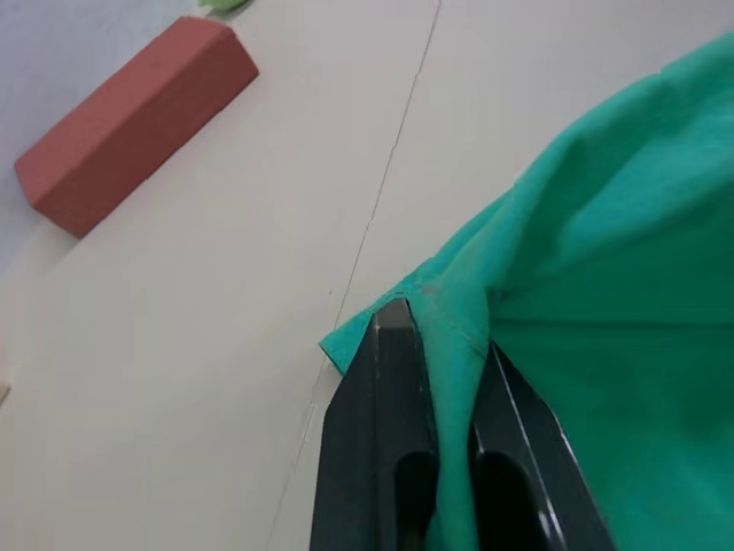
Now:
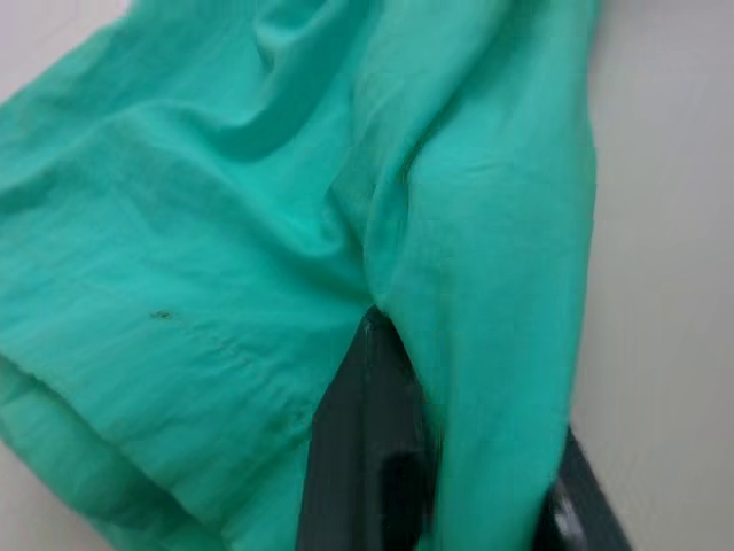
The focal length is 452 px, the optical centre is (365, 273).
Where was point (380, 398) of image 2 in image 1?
moved
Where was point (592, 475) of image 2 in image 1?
on the gripper
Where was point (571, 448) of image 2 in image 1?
on the gripper
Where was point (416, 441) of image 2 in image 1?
on the gripper
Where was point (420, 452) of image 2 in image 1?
on the gripper
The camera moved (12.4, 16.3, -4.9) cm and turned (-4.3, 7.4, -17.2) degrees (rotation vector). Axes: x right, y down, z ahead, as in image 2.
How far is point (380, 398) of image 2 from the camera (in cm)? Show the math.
In image 1: it moved, so can't triangulate
Estimated depth: about 6.3 cm
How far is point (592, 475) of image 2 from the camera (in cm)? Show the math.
In image 1: it moves with the camera, so can't triangulate
Estimated depth: about 5.5 cm
